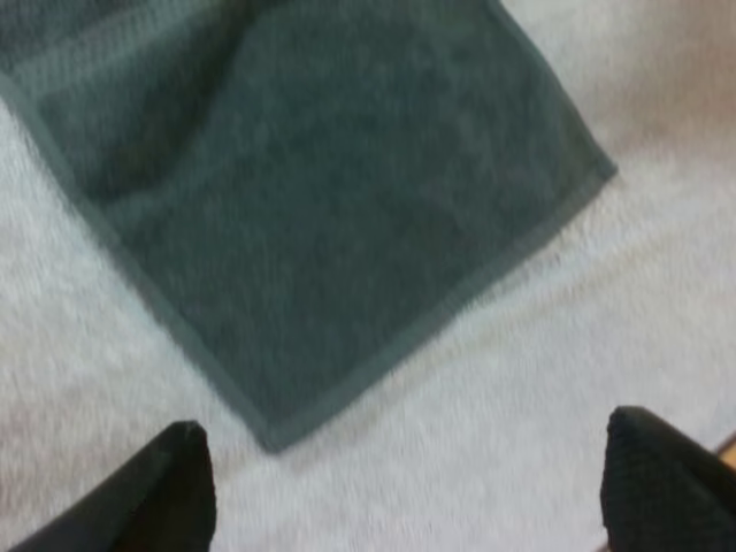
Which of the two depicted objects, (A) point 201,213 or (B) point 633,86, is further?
(B) point 633,86

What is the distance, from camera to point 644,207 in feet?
1.490

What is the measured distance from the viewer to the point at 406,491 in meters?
0.358

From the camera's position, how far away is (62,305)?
323 mm

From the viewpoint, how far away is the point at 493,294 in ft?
1.319

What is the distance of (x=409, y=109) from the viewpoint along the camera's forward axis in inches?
15.92

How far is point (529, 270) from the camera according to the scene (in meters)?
0.414

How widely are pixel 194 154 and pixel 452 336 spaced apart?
0.167 meters

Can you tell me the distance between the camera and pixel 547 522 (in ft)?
1.253

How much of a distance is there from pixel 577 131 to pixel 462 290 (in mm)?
140

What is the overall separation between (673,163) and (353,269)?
0.797 ft

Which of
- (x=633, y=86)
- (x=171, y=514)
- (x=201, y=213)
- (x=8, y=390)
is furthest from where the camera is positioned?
(x=633, y=86)

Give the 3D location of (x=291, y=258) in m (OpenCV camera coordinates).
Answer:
(-0.048, -0.016, 0.364)

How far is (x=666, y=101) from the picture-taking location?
0.483 metres

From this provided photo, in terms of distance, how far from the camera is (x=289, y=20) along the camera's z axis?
39.8 cm

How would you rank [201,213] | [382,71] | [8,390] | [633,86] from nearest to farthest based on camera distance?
[8,390] → [201,213] → [382,71] → [633,86]

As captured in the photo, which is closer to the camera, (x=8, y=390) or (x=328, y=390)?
(x=8, y=390)

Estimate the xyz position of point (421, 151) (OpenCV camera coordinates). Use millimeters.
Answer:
(22, -79, 401)

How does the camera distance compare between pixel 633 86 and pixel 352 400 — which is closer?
pixel 352 400

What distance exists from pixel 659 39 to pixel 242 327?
0.360 m

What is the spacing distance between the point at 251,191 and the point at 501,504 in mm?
212

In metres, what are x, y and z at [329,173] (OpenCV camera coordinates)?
(-0.029, -0.063, 0.382)

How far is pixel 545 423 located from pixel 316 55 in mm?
244
